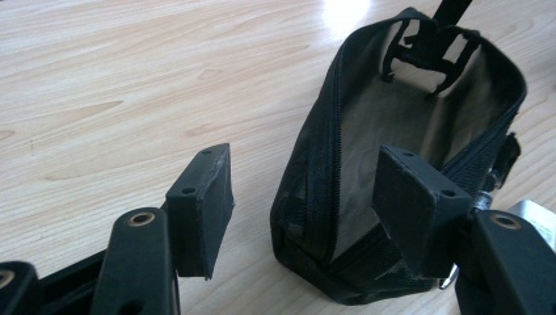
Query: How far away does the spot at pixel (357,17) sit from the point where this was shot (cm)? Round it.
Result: 32 cm
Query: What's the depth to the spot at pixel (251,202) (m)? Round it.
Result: 0.18 m
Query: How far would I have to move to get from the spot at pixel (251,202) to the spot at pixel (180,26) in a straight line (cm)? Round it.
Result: 21 cm
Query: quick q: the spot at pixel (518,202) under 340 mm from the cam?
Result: yes
